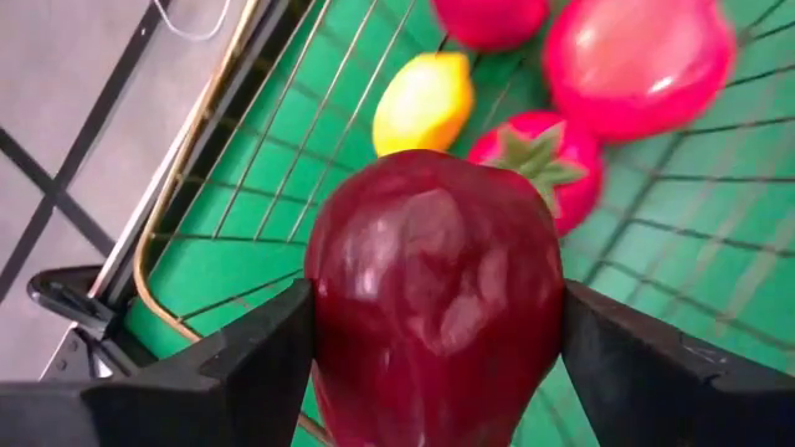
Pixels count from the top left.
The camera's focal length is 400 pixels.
Turn the image a quarter turn counterclockwise. Which of the lemon or the dark-red apple would then be further right?
Answer:
the dark-red apple
When rendering a z-buffer whose values increase with distance from the camera, which has the smaller value, the lemon or the dark-red apple?
Answer:
the dark-red apple
